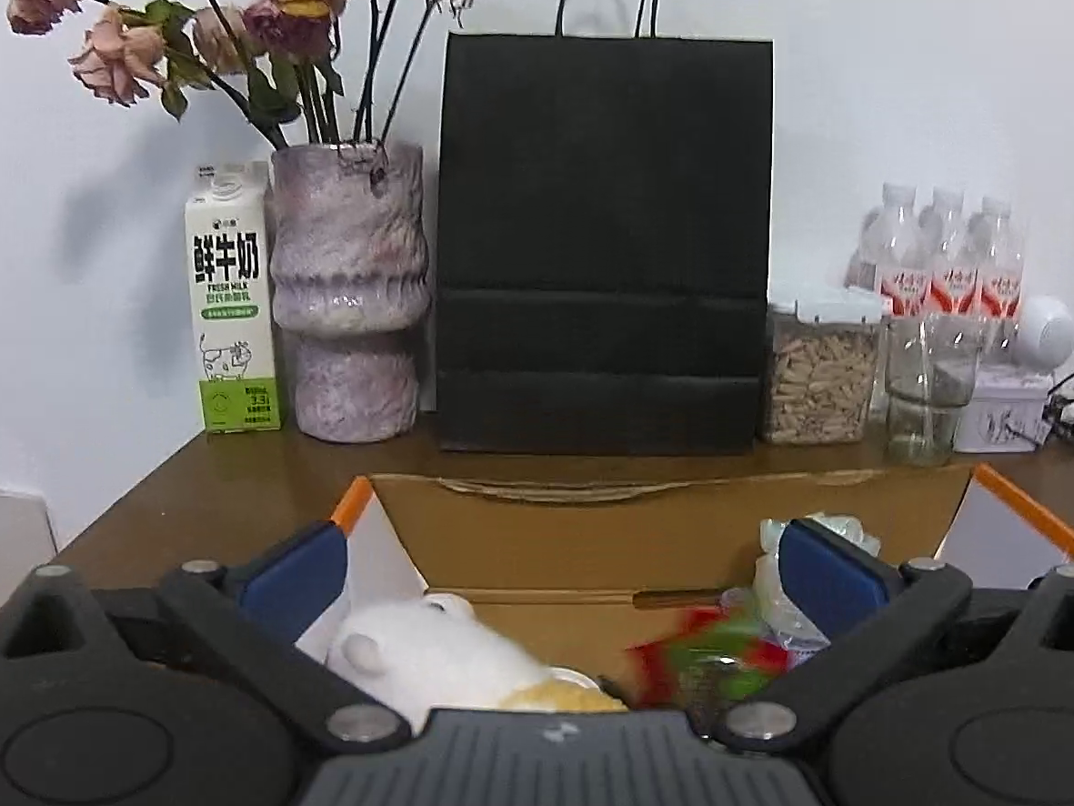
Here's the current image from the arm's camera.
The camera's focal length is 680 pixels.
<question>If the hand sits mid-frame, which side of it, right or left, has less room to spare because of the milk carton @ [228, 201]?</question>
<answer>Left.</answer>
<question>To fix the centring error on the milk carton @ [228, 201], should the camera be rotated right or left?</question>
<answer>Left.</answer>
